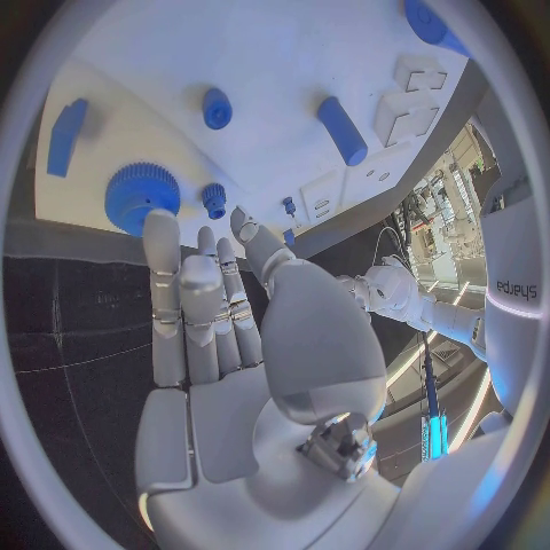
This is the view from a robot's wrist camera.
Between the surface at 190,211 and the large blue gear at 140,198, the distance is 65 millimetres.
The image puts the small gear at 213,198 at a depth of 125 millimetres.
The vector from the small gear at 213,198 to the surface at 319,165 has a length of 116 millimetres.
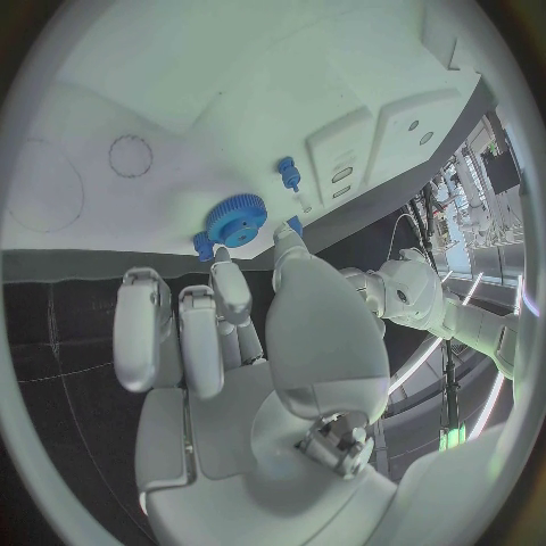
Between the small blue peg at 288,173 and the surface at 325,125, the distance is 40 millimetres.
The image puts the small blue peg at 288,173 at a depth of 106 millimetres.
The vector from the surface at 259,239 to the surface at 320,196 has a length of 107 millimetres.
